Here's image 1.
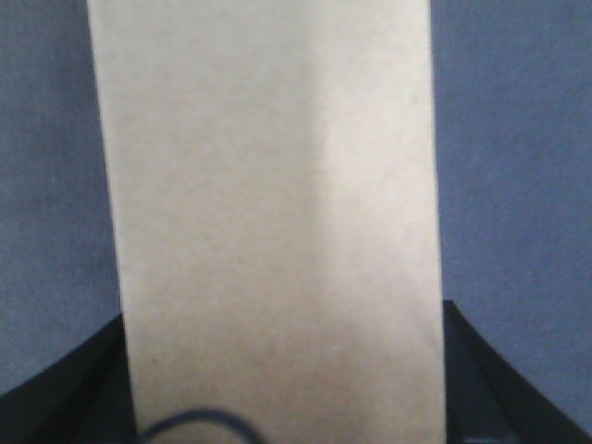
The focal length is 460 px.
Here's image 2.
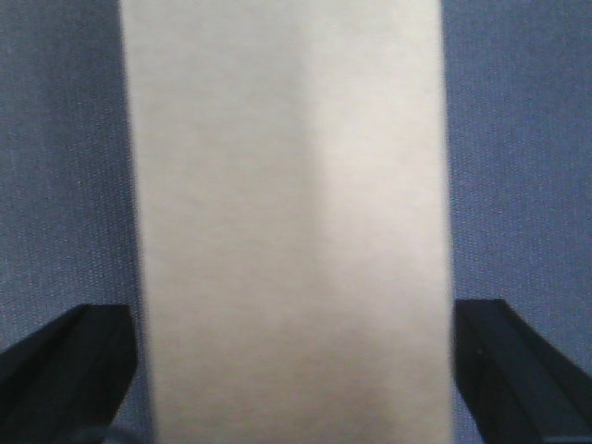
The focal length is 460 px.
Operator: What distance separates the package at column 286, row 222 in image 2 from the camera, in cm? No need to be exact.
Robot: The camera is separated from the package at column 286, row 222 in image 2 by 8 centimetres.
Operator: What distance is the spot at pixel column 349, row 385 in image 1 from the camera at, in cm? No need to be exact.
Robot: From the look of it, the spot at pixel column 349, row 385 in image 1 is 8 centimetres from the camera.
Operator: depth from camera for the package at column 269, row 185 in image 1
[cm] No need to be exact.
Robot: The camera is separated from the package at column 269, row 185 in image 1 by 8 centimetres.
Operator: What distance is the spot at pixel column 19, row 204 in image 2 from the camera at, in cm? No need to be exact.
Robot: From where the picture was taken, the spot at pixel column 19, row 204 in image 2 is about 22 centimetres away.
